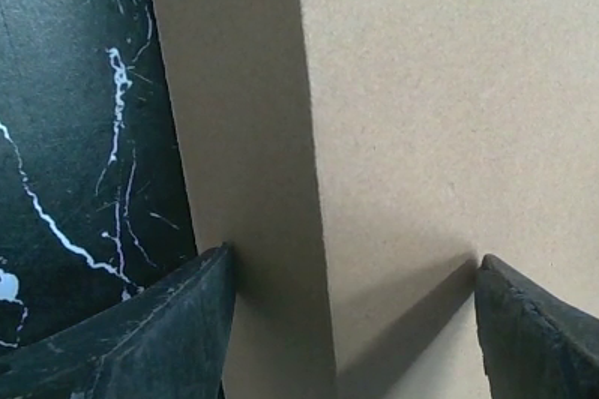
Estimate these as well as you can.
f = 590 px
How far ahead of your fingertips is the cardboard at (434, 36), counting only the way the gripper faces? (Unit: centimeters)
1.9 cm.

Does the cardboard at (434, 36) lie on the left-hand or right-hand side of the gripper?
Right.

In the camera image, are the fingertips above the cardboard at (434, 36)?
No.

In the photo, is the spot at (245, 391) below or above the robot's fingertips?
Below.

